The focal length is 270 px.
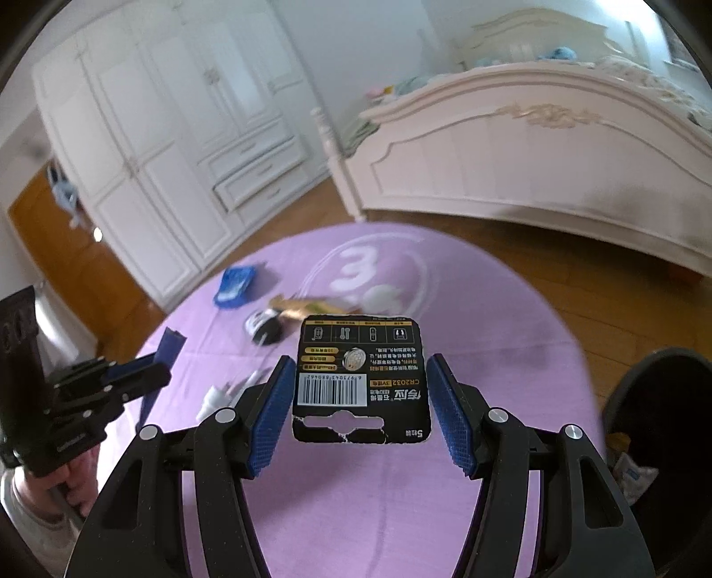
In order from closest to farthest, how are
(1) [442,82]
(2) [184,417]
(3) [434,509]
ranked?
(3) [434,509], (2) [184,417], (1) [442,82]

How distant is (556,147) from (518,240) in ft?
1.611

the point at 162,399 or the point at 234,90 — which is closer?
the point at 162,399

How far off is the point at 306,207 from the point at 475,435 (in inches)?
88.92

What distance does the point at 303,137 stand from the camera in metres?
2.236

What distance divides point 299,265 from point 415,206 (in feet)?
3.162

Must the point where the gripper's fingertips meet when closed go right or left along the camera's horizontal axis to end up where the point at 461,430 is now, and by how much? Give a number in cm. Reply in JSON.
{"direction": "right", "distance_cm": 3.2}

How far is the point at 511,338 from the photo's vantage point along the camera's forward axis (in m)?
0.171

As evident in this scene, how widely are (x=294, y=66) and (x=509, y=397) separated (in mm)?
2939

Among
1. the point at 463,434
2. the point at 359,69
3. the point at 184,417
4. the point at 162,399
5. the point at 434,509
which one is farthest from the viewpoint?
the point at 359,69

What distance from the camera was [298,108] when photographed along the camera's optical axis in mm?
2100

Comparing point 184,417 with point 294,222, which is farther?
point 294,222

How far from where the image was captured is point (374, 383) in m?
0.114

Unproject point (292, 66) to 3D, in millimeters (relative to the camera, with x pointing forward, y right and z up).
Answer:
(1874, -617, 2181)

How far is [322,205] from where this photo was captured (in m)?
2.040

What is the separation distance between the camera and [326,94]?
220.9 cm

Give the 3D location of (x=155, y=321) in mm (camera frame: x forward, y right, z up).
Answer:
(1763, -1619, -198)

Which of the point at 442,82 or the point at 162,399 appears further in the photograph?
the point at 442,82

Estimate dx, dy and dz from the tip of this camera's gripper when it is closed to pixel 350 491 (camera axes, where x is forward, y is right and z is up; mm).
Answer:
(13, -6, -87)

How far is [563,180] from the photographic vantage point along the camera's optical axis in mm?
641

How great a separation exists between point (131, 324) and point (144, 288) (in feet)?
2.713

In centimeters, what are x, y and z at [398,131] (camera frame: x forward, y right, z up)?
(90.5, 15.7, 62.8)

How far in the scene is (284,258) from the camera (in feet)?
1.209

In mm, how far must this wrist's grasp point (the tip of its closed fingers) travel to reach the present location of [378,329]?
22

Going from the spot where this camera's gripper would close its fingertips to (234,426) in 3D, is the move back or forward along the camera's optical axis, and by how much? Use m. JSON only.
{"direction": "back", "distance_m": 0.057}

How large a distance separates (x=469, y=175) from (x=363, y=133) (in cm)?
46.8

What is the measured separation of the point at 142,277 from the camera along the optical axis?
1539 millimetres
